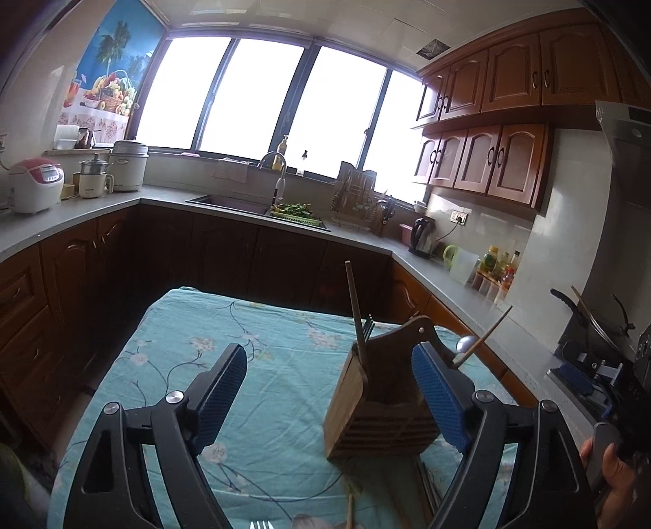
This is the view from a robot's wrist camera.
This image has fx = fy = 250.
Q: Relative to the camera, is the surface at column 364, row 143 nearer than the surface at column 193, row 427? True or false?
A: False.
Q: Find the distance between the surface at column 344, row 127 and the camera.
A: About 1.71 m.
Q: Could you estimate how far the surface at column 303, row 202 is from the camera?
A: About 1.69 m.
